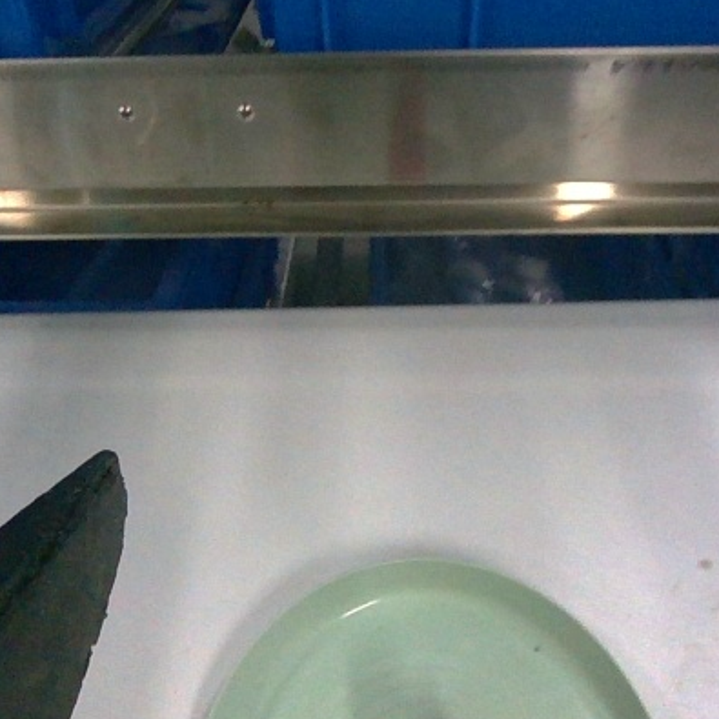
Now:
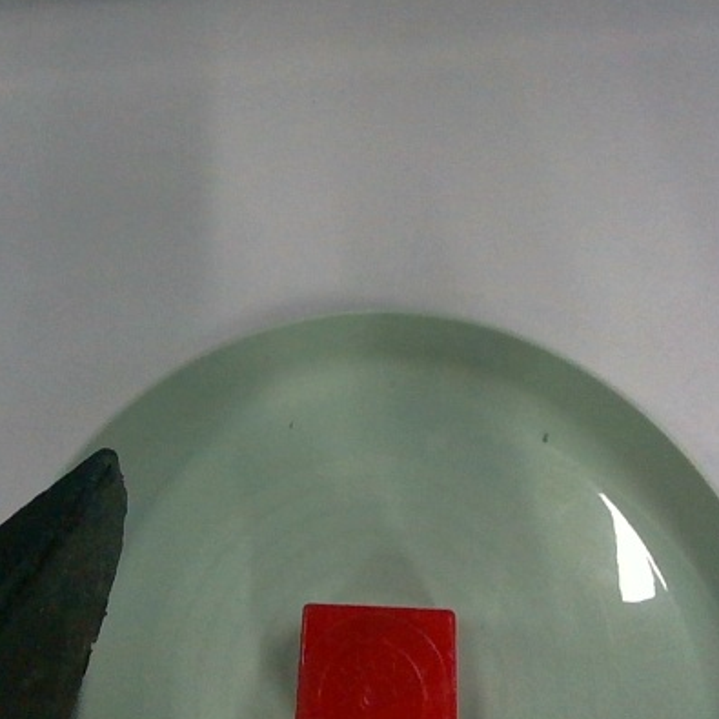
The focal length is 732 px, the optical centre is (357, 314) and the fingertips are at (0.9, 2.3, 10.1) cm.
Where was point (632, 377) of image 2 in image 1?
[592, 612]
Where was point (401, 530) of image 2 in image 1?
[447, 701]
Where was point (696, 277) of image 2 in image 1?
[634, 548]
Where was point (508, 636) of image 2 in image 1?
out of view
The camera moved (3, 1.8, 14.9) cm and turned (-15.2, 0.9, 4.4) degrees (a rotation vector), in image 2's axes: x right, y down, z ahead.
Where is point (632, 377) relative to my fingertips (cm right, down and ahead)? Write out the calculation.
Same point in image 1: (592, 612)
Lens distortion: small
Corrected for the turn = (592, 612) rotated by (15.2, -0.9, -4.4) degrees = (578, 386)
Disparity in x = 578 − 632 = -54 px
Pixels from centre = 578 − 357 = 221 px
Depth = (focal length × move right − pixels from centre × move ahead) / disparity = (732 × 3 − 221 × 14.9) / (-54) = (2196 − 3292.9) / (-54) = -1096.9 / (-54) = 20.3 cm
Right of the camera = (x − centre x) × depth / focal length = (632 − 357) × 20.3 / 732 = 7.6 cm
Down from the camera = (y − centre y) × depth / focal length = (377 − 314) × 20.3 / 732 = 1.7 cm
From the fingertips = (right, down, depth) − fingertips = (7.6, 1.7, 20.3) − (0.9, 2.3, 10.1) = (6.7, -0.6, 10.2) cm
Would the fingertips close on that exact spot? no
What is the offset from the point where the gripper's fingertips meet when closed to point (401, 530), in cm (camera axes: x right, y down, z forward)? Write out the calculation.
Same point in image 1: (447, 701)
Lens distortion: small
Corrected for the turn = (447, 701) rotated by (15.2, -0.9, -4.4) degrees = (447, 472)
Disparity in y = 472 − 530 = -58 px
Pixels from centre = 472 − 314 = 158 px
Depth = (focal length × move down − pixels from centre × move ahead) / disparity = (732 × 1.8 − 158 × 14.9) / (-58) = (1317.6 − 2354.2) / (-58) = -1036.6 / (-58) = 17.9 cm
Right of the camera = (x − centre x) × depth / focal length = (401 − 357) × 17.9 / 732 = 1.1 cm
Down from the camera = (y − centre y) × depth / focal length = (530 − 314) × 17.9 / 732 = 5.3 cm
From the fingertips = (right, down, depth) − fingertips = (1.1, 5.3, 17.9) − (0.9, 2.3, 10.1) = (0.2, 3.0, 7.8) cm
Would the fingertips close on that exact spot? no
